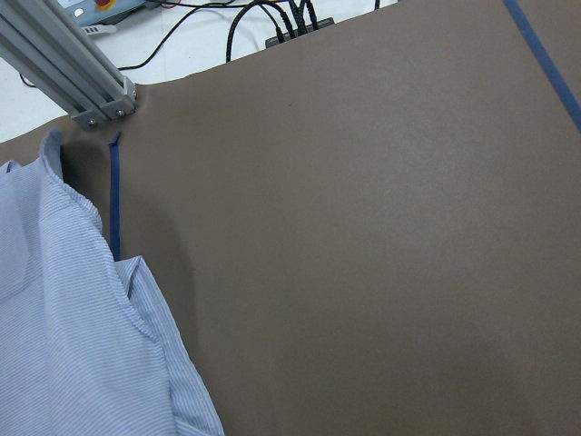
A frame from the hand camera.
Comparing the spot at pixel [134, 85] and the spot at pixel [503, 243], the smaller distance from the camera belongs to the spot at pixel [503, 243].
The distance separating the spot at pixel [134, 85] and the spot at pixel [319, 153] is roughly 0.217 m.
The depth of the spot at pixel [438, 68] is 0.369 m.
Weighing the spot at pixel [383, 156] against the spot at pixel [125, 107] for camera distance, the nearer is the spot at pixel [383, 156].
From the viewpoint of this photo, the spot at pixel [217, 54] is 0.597 m away.
Along the camera's viewing axis, the spot at pixel [319, 153] is 0.367 m out.
From the spot at pixel [438, 68] to the spot at pixel [125, 107] it is 0.304 m.
